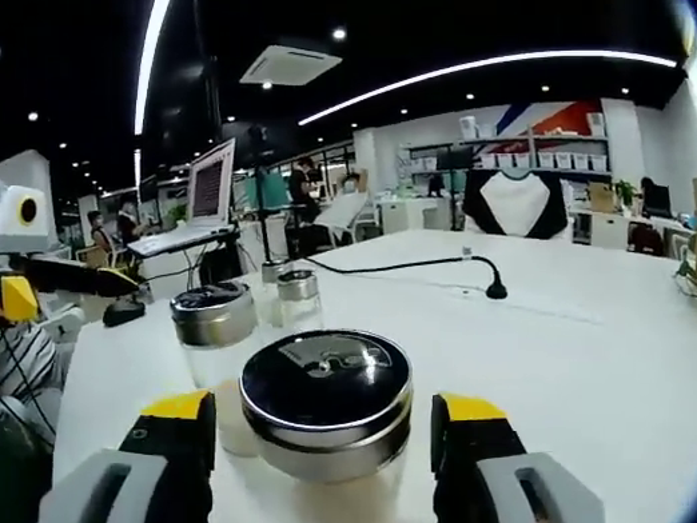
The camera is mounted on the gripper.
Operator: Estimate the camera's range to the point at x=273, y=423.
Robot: 6 cm.
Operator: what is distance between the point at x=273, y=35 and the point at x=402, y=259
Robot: 269 cm.
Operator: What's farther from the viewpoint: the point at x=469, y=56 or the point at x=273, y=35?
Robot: The point at x=469, y=56.
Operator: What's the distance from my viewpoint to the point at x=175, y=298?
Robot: 15 cm.
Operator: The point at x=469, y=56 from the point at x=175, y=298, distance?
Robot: 415 cm.
